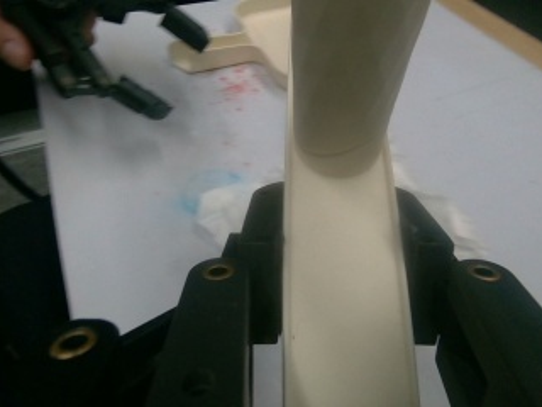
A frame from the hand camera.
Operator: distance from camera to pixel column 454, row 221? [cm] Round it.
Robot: 26cm
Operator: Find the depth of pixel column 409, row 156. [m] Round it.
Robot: 0.30m
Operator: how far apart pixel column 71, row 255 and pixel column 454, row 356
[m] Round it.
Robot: 0.24m
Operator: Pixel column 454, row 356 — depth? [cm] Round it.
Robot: 7cm
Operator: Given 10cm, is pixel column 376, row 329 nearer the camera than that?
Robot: yep
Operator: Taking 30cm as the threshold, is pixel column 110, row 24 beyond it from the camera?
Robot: yep
